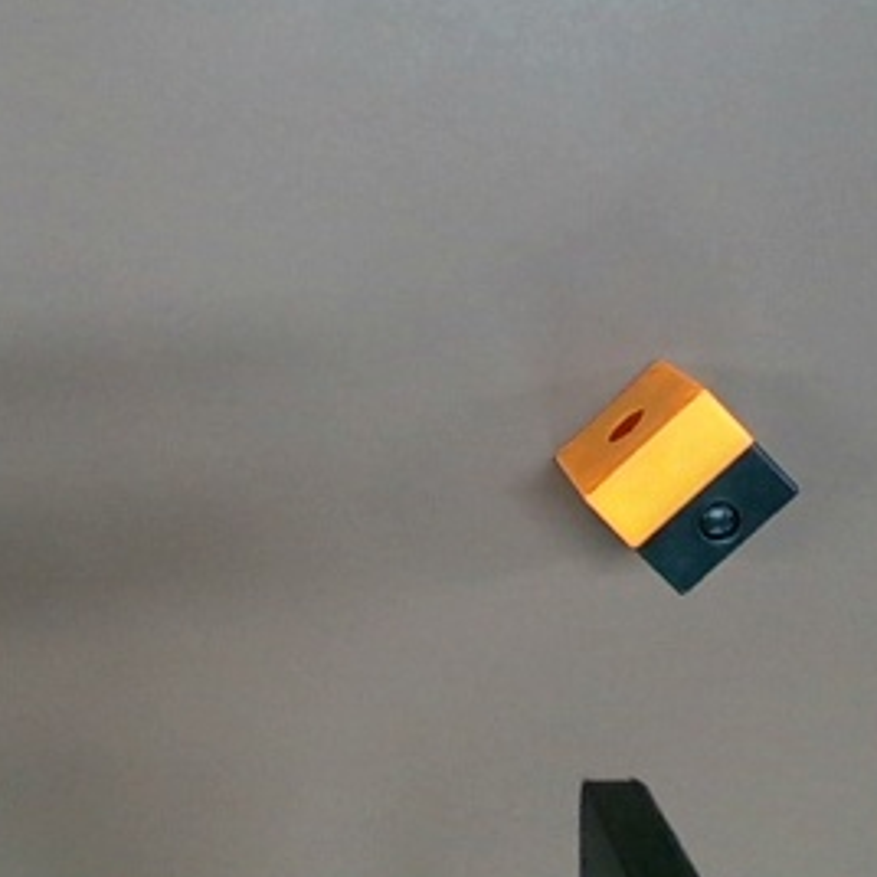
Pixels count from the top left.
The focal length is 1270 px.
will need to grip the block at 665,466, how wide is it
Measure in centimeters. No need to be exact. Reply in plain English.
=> The block at 665,466 measures 8 centimeters across.
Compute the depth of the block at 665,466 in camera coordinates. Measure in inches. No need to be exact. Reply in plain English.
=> The distance between the lens and the block at 665,466 is 22 inches.
